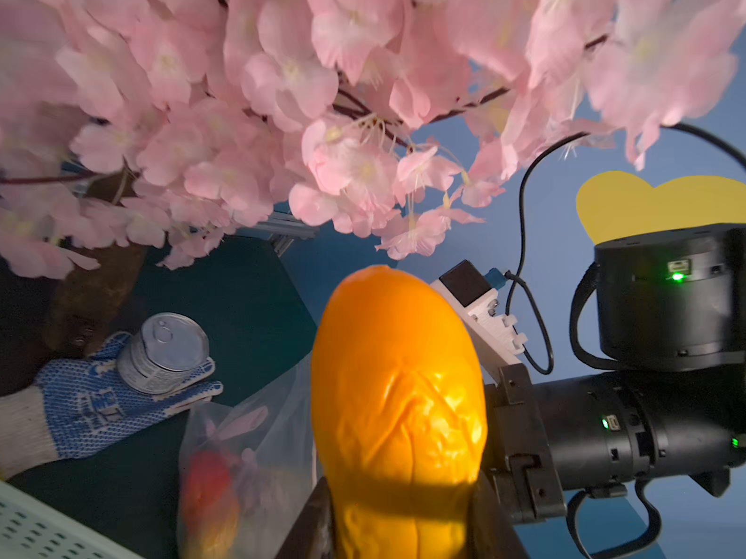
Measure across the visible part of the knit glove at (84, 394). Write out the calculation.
True size ~ 9.0 cm
Opposite edges: (68, 359), (108, 445)
Apparent size = sqrt((108 - 68)**2 + (445 - 359)**2) = 95 px
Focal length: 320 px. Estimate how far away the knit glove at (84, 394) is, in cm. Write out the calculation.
Distance from the camera = focal length * true size / apparent size = 320 * 9.0 / 95 = 30.3 cm
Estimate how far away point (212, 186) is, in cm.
18.7
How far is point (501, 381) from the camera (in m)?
0.161
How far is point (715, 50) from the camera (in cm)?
10.0
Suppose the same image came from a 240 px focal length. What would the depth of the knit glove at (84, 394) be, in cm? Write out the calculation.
Distance from the camera = focal length * true size / apparent size = 240 * 9.0 / 95 = 22.7 cm
